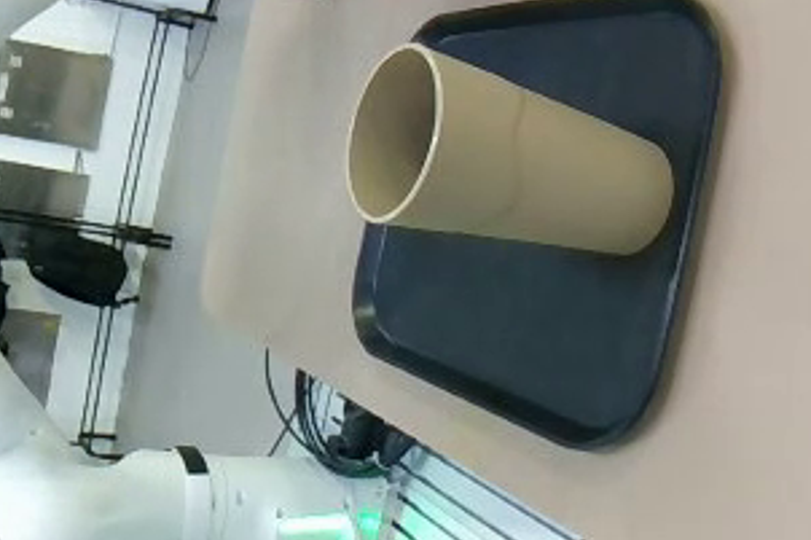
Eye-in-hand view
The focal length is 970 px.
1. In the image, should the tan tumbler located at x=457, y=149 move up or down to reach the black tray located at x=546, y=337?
Down.
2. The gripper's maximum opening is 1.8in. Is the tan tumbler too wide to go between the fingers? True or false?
True.
